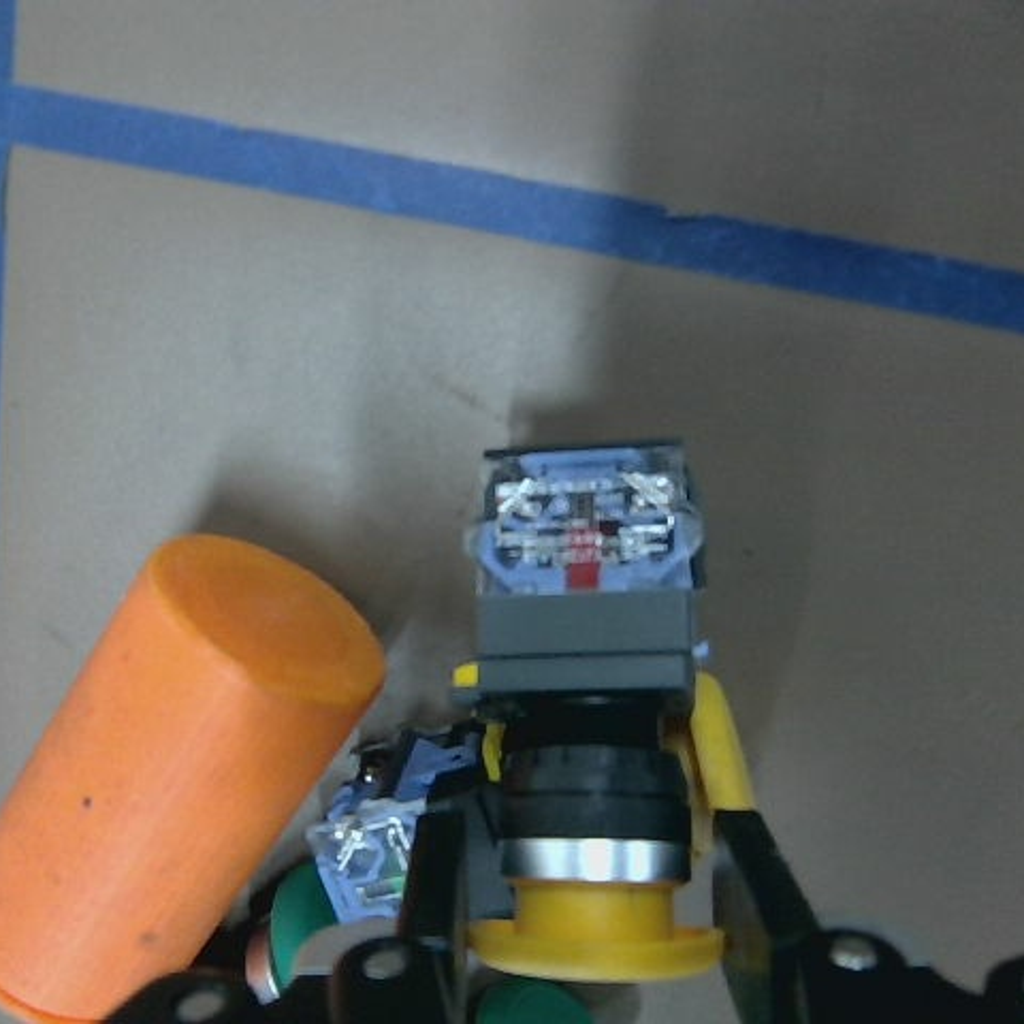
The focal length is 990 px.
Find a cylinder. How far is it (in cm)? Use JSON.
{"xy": [231, 673], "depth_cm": 15.6}
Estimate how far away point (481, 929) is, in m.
0.144
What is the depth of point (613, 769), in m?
0.139
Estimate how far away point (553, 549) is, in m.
0.148
